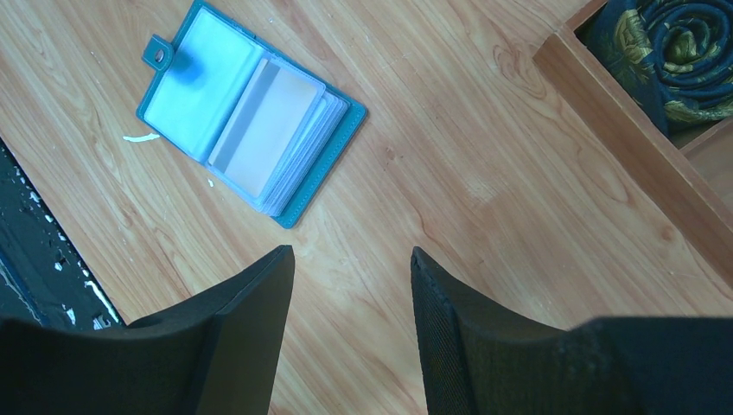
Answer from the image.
<question>When the brown wooden compartment tray at column 683, row 176 is moved to the teal card holder at column 159, row 52, does it go right or left in the photo?</question>
<answer>left</answer>
<question>Could you check if the blue wallet is to the left or right of the brown wooden compartment tray at column 683, row 176 in this image?</question>
<answer>left</answer>
<question>To place the brown wooden compartment tray at column 683, row 176 at the teal card holder at column 159, row 52, would a person move it down or up in the picture?</question>
<answer>up</answer>
